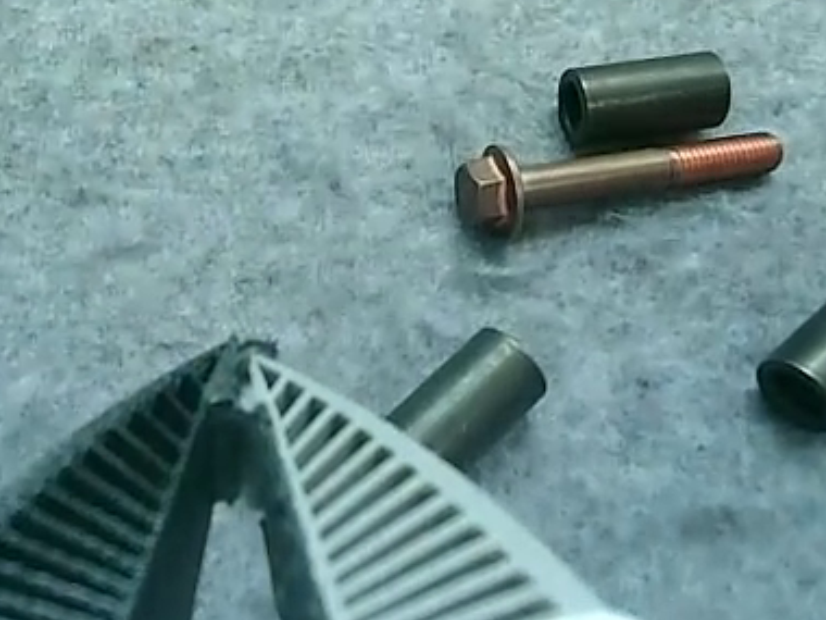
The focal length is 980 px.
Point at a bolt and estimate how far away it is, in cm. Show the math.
Position in the image: (614, 175)
Edge pixels: (456, 193), (779, 164)
Size in the image = √((779 − 456)² + (193 − 164)²) = 324 px
Real size ≈ 7.5 cm
Distance = focal length × real size ÷ size in the image = 980 × 7.5 ÷ 324 = 22.7 cm
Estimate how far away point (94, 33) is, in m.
0.244
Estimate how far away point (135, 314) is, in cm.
21.0
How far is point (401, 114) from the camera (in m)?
0.234
